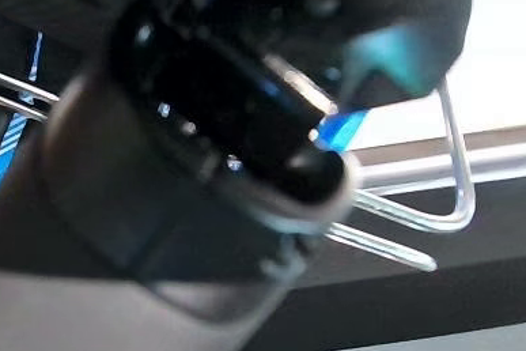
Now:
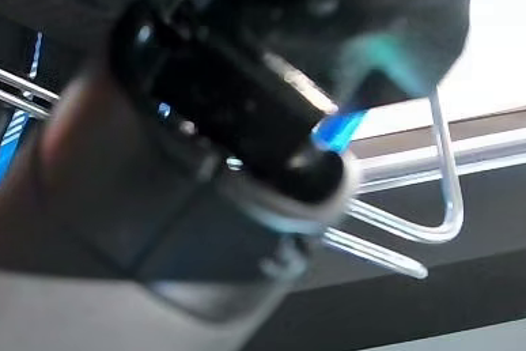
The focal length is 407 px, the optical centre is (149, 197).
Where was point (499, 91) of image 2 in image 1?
[496, 109]
